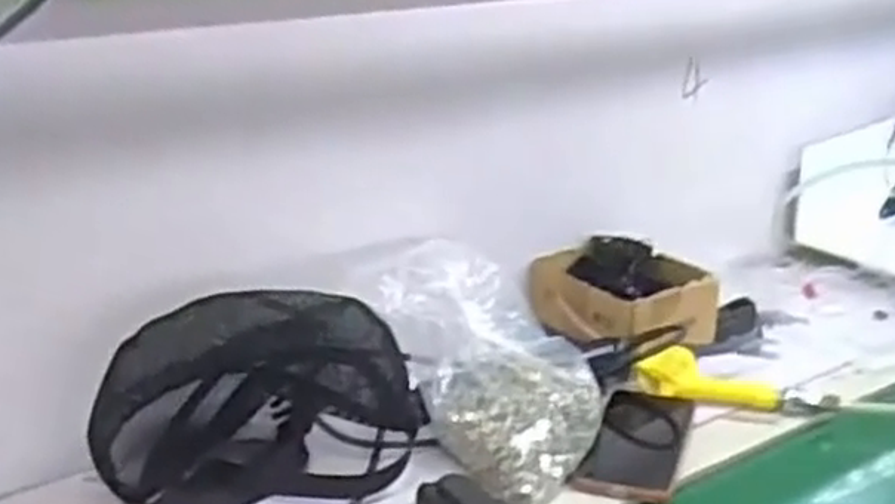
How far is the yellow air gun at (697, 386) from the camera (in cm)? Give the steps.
Edges: (633, 367), (820, 398)
Actual size ≈ 17.3 cm
Size in pixels = √((820 − 633)² + (398 − 367)²) = 190 px
Focal length ≈ 1050 px
Depth = focal length × actual size / size in pixels = 1050 × 17.3 / 190 = 95.6 cm
